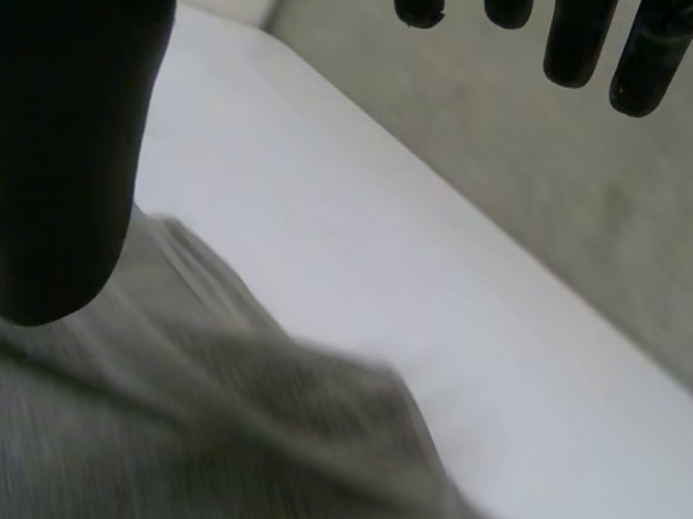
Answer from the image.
Determine whether the surface at (640, 144) is located at a distance greater than 29cm from the camera. Answer yes or no.

Yes.

What's the straight distance from the surface at (580, 267) over to the surface at (619, 432), in centimeters? Leave out the unit.

31

Depth to the surface at (624, 275), please. (Unit: centimeters) Leave out the unit.

63

which one is more distant the surface at (619, 432) or the surface at (553, 107)

surface at (553, 107)

Of the surface at (533, 495) and the surface at (580, 267), which lies nearer to the camera?

surface at (533, 495)

How far away does the surface at (509, 74) sit from the point where this was shot, in centimeters? Leave out the unit.

66

Give me the direct distance from the surface at (509, 74) to the surface at (553, 107). (Unit: centimeters) Leave out the unit.

7

Tell me how far it is between the surface at (624, 275) and the surface at (533, 495). (Unit: centimeters) Leave out the unit.

40

